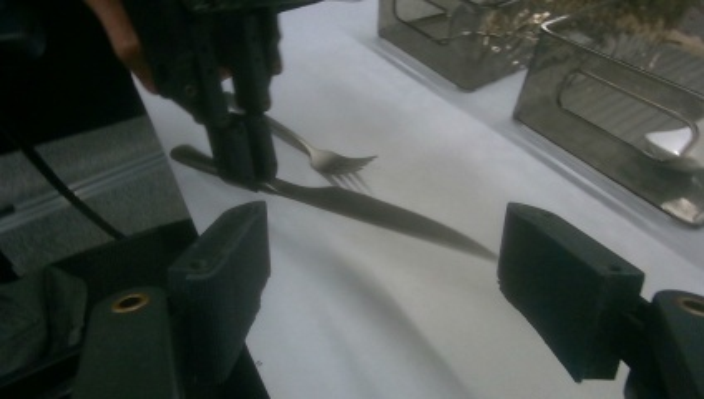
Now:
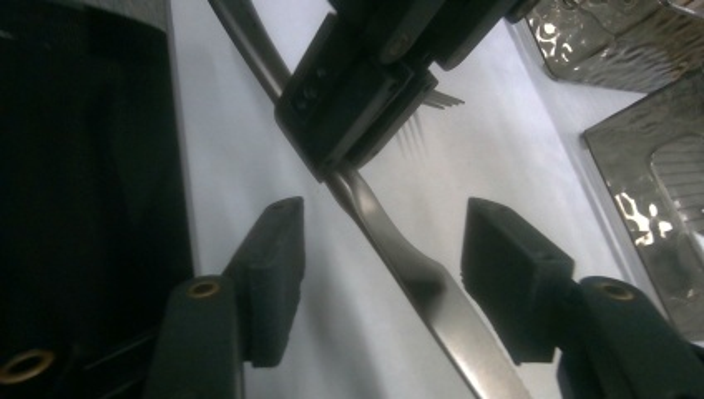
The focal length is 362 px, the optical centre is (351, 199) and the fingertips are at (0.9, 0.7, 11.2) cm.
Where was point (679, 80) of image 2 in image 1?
[539, 43]
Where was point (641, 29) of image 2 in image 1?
[502, 21]
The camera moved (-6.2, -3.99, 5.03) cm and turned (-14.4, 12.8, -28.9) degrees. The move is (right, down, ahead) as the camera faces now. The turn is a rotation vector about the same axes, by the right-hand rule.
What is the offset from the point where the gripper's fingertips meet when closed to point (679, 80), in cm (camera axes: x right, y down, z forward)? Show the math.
Same point in image 1: (539, 43)
Lens distortion: small
Corrected for the turn = (539, 43) rotated by (14.4, -12.8, 28.9) degrees = (534, 47)
Shift in x = 534 − 679 = -145 px
Pixels from centre = 534 − 351 = 183 px
Depth = (focal length × move right − pixels from centre × move ahead) ÷ shift = (362 × (-6.2) − 183 × 5.03) ÷ (-145) = (-2244.4 − 920.49) ÷ (-145) = -3164.89 ÷ (-145) = 21.8 cm
Right of the camera ≈ 19.9 cm
Down from the camera ≈ -7.2 cm
Offset = (right, down, depth) − fingertips = (19.9, -7.2, 21.8) − (0.9, 0.7, 11.2) = (19.0, -7.9, 10.6) cm
Is that point where the fingertips would close? no
